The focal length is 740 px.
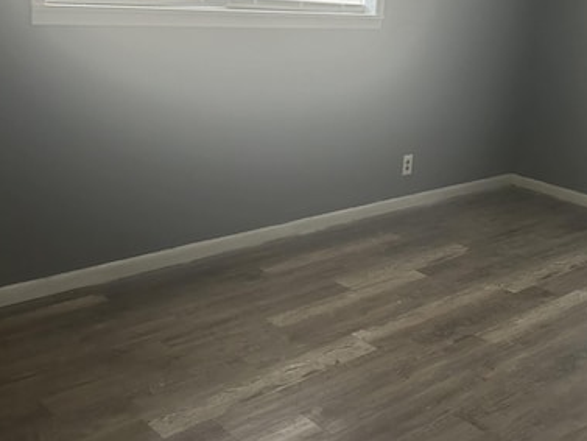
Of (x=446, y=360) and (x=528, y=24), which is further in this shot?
(x=528, y=24)

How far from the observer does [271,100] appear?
145 inches

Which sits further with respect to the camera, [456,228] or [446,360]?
[456,228]

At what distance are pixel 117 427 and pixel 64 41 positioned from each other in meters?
1.51

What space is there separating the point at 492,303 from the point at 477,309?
11 centimetres

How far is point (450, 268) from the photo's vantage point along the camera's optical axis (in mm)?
3651

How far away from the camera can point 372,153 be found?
4.25 metres

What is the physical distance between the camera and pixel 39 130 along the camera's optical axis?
3.00 metres

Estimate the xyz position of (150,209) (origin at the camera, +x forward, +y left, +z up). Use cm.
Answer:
(342, 64, 5)

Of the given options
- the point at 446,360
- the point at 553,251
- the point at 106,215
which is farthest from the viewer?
the point at 553,251

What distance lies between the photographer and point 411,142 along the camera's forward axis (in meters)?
4.45

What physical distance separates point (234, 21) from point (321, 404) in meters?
1.83

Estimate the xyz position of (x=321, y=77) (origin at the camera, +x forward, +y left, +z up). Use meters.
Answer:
(3.84, -0.15, 0.75)

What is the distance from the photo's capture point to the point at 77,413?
241cm

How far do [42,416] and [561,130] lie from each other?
148 inches

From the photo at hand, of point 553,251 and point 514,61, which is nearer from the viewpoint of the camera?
point 553,251

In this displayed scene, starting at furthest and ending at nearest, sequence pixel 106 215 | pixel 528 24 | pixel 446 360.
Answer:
pixel 528 24 > pixel 106 215 > pixel 446 360

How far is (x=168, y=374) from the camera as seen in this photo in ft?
8.66

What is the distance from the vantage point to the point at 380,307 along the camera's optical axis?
10.5ft

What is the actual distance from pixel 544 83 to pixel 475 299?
7.29 ft

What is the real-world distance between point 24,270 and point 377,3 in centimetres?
223

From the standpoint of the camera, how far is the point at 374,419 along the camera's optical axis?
2.42 metres

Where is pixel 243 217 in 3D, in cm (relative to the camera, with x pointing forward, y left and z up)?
(378, 25, 2)
